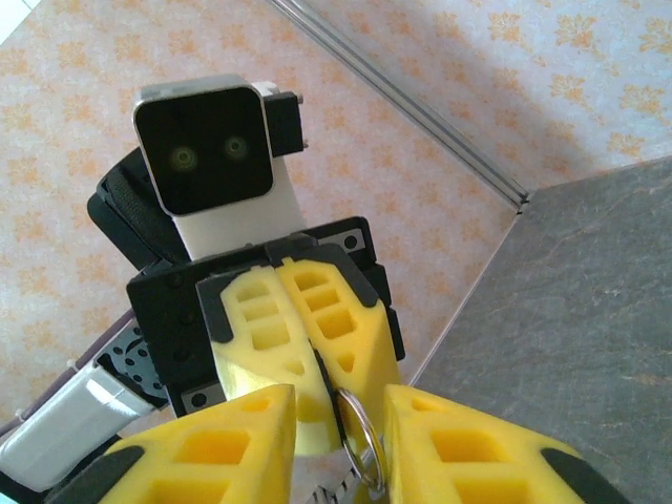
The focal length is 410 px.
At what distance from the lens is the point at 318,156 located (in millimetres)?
813

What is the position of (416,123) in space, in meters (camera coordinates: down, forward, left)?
(-0.259, 0.848, -0.157)

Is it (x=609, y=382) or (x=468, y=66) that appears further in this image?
(x=468, y=66)

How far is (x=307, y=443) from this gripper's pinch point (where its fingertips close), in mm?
15

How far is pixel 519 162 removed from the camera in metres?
0.805

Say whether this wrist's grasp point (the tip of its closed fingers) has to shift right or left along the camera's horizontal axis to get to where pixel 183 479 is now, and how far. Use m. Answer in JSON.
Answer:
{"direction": "left", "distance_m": 0.023}

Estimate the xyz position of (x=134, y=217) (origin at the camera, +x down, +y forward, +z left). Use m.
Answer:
(-0.017, 0.222, 0.112)

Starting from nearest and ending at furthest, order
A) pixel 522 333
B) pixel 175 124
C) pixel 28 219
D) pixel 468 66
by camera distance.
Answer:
pixel 175 124
pixel 522 333
pixel 468 66
pixel 28 219

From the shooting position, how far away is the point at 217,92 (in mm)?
132

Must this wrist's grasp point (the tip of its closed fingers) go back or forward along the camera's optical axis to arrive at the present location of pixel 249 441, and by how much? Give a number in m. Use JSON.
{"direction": "back", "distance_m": 0.026}

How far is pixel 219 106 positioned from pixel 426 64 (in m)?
0.682

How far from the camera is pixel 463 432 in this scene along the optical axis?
7.0cm

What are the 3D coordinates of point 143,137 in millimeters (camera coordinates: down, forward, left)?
(-36, 132, 63)

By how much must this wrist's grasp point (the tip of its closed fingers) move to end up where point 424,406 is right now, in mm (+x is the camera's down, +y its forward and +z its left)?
(-4, -13, -16)

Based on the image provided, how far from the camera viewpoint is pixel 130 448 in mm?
64

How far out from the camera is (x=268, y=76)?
79.4cm

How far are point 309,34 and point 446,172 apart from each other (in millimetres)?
394

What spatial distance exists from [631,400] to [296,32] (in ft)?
2.613

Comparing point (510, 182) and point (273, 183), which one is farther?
point (510, 182)

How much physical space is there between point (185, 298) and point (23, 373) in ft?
2.528

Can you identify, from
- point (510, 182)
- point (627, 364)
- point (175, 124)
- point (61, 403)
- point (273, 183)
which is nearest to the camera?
point (175, 124)

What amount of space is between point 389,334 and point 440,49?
670 mm

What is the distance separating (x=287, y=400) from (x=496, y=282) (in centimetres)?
70.6

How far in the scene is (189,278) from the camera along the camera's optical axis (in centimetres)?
15.1

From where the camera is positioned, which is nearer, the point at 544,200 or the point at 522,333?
the point at 522,333

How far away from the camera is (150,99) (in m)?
0.127

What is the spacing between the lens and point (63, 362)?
2.360ft
